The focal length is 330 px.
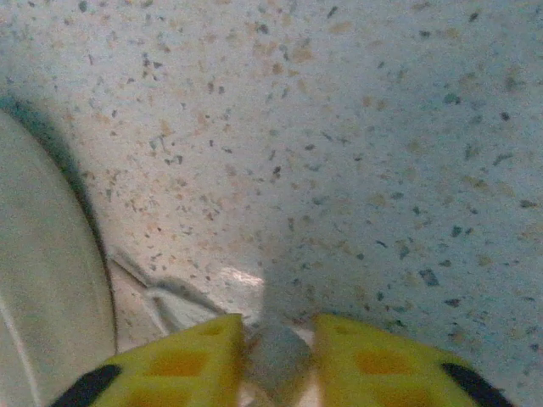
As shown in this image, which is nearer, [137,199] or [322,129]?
[322,129]

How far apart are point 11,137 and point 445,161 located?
124 millimetres

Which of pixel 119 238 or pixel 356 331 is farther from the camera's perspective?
pixel 119 238

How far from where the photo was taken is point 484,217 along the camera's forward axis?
0.230 feet

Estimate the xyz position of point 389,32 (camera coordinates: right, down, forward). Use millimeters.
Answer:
(24, -36, 69)

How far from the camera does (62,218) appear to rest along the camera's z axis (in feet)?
0.35

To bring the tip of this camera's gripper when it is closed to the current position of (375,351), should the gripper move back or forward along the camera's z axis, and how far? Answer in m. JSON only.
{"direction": "back", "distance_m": 0.023}

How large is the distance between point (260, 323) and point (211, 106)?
6.5 cm

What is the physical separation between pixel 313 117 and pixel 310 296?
0.156 ft

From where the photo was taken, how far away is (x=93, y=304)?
118mm

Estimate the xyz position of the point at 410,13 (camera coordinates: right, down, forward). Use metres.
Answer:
(0.028, -0.039, 0.066)

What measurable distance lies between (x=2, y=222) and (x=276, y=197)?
78mm

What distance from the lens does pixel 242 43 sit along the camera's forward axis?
82 mm

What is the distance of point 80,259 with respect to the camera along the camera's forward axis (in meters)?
0.11

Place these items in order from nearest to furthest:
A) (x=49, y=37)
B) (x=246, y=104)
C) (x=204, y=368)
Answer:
(x=204, y=368)
(x=246, y=104)
(x=49, y=37)

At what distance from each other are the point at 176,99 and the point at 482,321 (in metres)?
0.10

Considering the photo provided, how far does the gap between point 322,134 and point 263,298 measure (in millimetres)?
50

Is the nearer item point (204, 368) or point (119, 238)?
point (204, 368)

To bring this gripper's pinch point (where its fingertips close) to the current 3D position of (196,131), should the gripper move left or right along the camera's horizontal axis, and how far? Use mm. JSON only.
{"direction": "left", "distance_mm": 23}

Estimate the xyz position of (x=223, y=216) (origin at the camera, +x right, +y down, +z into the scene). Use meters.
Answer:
(-0.014, 0.003, 0.096)

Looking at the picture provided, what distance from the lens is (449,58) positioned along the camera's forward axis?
66 millimetres

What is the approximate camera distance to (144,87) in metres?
0.10

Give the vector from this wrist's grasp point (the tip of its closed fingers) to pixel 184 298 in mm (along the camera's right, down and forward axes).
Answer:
(-31, -4, 17)

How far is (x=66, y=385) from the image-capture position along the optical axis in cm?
11.1

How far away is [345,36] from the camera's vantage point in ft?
0.24

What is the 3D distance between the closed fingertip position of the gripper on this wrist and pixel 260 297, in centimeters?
1.1

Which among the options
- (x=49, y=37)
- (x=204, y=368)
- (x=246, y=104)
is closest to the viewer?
(x=204, y=368)
